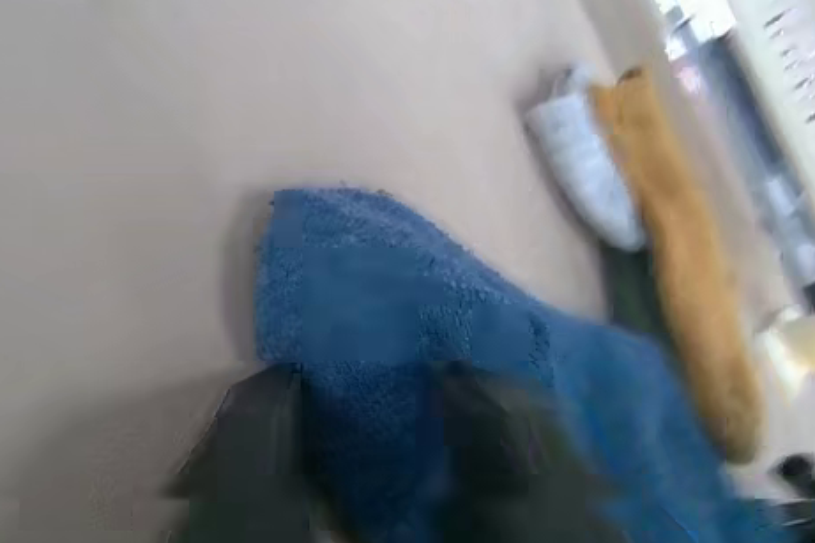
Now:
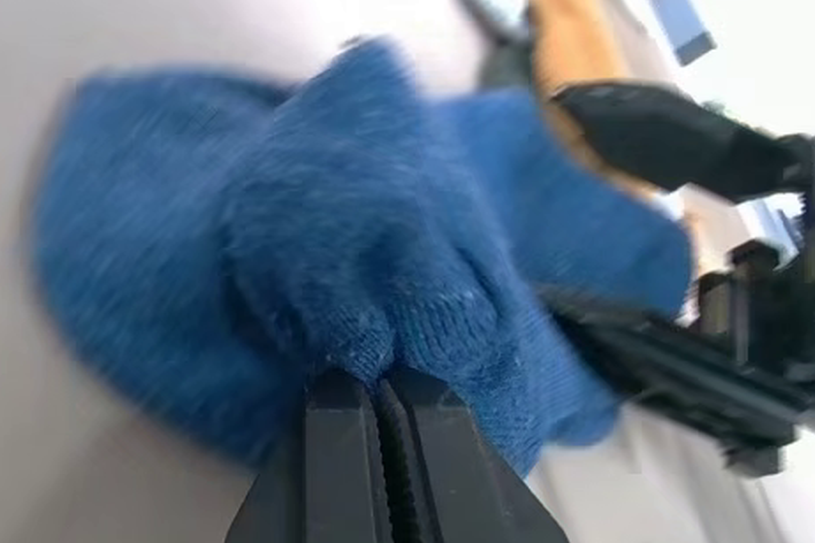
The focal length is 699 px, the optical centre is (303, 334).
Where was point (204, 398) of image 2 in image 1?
moved
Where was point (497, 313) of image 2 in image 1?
moved
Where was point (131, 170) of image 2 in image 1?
moved
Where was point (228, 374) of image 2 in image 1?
moved
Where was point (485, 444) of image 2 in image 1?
on the gripper
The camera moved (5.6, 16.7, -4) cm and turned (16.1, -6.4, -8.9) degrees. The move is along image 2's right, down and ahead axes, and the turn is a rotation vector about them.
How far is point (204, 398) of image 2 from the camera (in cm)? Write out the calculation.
Same point in image 1: it moved, so can't triangulate
Estimated depth ≈ 9.7 cm
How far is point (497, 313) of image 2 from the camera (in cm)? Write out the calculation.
Same point in image 1: it moved, so can't triangulate
Estimated depth ≈ 10.5 cm
